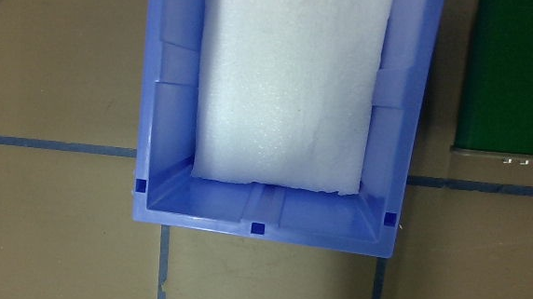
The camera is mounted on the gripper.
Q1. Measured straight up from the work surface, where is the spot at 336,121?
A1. About 3.2cm.

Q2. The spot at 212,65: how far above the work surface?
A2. About 3.2cm.

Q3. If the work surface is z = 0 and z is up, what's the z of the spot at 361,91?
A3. About 3.2cm.

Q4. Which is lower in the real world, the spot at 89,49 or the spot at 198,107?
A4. The spot at 89,49.

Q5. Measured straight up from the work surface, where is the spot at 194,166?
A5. About 3.2cm.

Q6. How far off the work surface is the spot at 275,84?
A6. About 3.2cm.

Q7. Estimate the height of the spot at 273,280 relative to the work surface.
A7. About 0.0cm.

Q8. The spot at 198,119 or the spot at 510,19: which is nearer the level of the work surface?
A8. The spot at 198,119.

